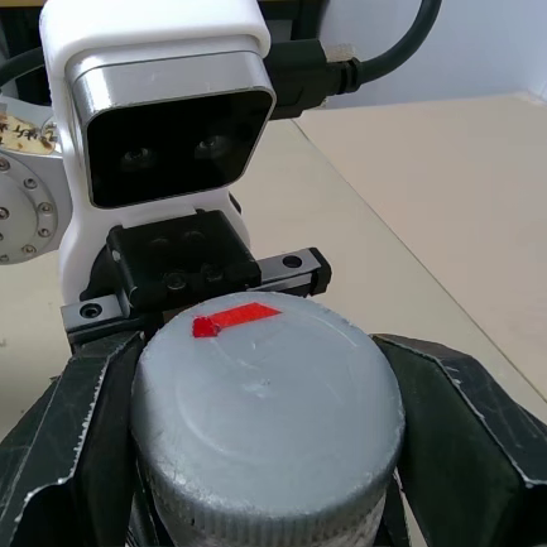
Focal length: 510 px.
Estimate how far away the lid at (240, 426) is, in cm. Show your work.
Physical span ≈ 4.4 cm
Endpoints: (133, 396), (392, 470)
Apparent span = √((392 - 133)² + (470 - 396)²) = 269 px
Depth = focal length × physical span / apparent span = 510 × 4.4 / 269 = 8.3 cm
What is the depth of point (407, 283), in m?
0.415
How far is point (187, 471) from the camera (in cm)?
7.6
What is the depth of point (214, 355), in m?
0.092
